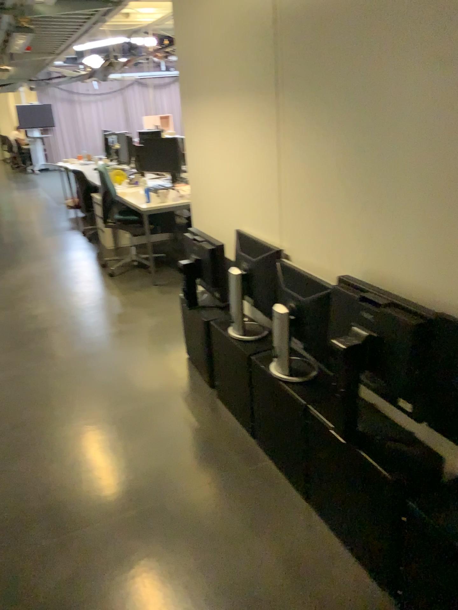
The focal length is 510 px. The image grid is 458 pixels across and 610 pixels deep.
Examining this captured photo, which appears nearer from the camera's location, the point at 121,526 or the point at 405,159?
the point at 405,159

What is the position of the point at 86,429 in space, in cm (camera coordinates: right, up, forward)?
(-73, -67, 262)

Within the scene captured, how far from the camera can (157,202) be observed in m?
4.86

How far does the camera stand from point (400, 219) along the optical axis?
151cm

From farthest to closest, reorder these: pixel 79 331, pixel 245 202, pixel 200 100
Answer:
1. pixel 79 331
2. pixel 200 100
3. pixel 245 202

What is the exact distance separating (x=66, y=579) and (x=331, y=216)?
1.59m

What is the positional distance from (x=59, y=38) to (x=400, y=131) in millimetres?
3572

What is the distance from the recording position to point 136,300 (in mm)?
4371

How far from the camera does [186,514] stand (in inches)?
79.6

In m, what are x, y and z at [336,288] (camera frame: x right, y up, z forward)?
(0.37, 0.03, 1.74)

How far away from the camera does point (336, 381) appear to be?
161 centimetres

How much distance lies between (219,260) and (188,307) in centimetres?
46

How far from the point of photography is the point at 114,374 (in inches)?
124

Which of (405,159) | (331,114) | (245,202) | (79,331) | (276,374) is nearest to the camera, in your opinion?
(405,159)

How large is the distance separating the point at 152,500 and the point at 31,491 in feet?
1.81

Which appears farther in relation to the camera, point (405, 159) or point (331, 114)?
point (331, 114)

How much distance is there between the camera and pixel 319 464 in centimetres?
188

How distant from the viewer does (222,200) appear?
2643 millimetres

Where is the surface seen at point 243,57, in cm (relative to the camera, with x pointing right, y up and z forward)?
(7, 103, 217)

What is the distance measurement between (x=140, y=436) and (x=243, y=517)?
29.6 inches

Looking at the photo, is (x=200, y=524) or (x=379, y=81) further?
(x=200, y=524)

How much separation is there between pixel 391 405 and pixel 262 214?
1.04 meters

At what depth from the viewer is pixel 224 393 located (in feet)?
8.66
